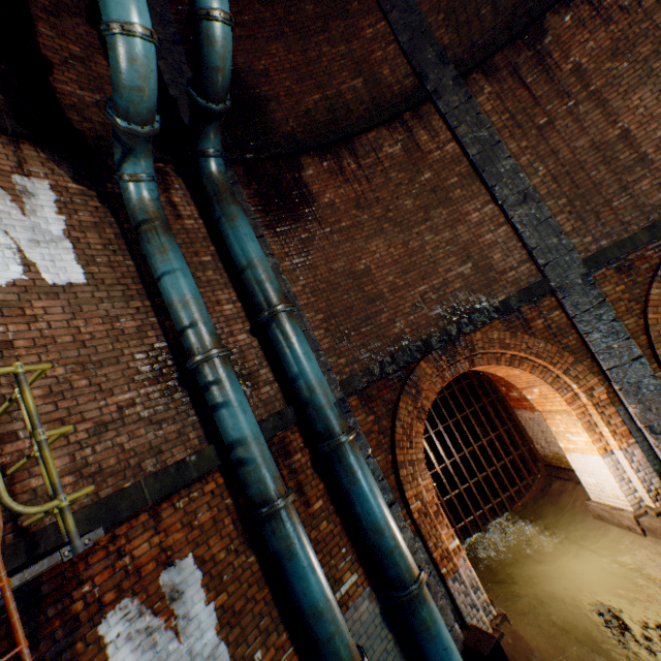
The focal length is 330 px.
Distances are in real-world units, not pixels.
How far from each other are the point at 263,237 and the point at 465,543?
8.70 metres

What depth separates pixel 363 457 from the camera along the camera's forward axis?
488 cm

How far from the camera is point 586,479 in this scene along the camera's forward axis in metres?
6.86

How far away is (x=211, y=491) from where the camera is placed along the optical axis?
407 cm

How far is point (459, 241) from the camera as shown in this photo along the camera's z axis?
23.1ft

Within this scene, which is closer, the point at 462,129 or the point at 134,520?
the point at 134,520

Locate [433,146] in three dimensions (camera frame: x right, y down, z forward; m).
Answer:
(2.29, -4.11, 7.36)

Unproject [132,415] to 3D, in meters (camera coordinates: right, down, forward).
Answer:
(-2.30, 0.99, 3.84)

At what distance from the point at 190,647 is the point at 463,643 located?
3985 mm

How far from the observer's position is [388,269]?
22.4ft

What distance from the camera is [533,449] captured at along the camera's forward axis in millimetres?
9016

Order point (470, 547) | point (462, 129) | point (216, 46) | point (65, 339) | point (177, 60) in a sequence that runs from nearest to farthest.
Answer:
point (65, 339) < point (216, 46) < point (177, 60) < point (462, 129) < point (470, 547)

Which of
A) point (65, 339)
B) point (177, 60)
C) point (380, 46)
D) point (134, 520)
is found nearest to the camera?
point (134, 520)

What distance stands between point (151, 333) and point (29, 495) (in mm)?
2099

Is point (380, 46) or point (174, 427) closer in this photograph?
point (174, 427)

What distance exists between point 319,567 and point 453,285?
5486 mm

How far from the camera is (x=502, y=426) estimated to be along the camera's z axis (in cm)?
1006

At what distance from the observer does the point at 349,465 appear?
15.4ft

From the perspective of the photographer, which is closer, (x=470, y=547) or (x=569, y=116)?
(x=569, y=116)

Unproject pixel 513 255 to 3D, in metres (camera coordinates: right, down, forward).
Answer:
(3.82, -1.56, 6.88)

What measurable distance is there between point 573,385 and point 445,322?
2.67m

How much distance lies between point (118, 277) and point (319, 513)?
14.3ft

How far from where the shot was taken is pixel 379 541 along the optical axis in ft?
14.8
